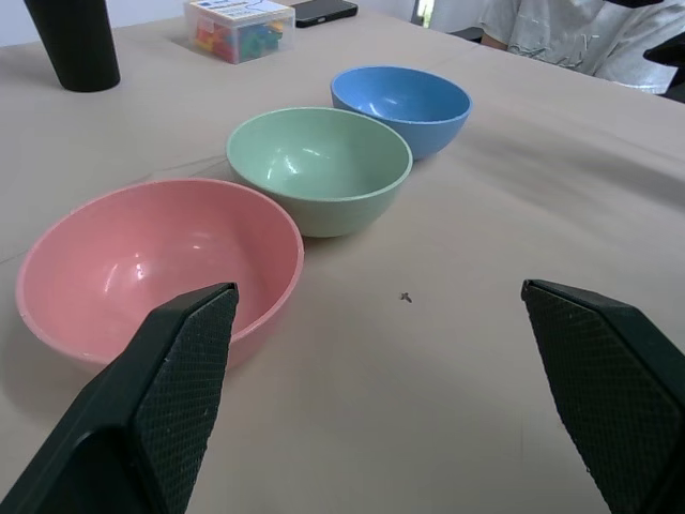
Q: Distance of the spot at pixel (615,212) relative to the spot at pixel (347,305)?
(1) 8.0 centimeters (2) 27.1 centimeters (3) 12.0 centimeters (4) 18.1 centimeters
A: (2)
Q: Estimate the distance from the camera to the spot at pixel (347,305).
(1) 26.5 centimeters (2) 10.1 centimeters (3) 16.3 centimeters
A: (1)
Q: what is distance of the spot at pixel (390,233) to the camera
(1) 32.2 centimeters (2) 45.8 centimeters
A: (1)
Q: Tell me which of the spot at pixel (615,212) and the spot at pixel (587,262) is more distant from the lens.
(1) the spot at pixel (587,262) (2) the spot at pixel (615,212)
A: (2)
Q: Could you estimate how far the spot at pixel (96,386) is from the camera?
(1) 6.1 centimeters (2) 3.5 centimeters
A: (1)
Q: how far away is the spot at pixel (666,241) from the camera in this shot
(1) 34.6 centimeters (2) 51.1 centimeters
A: (1)
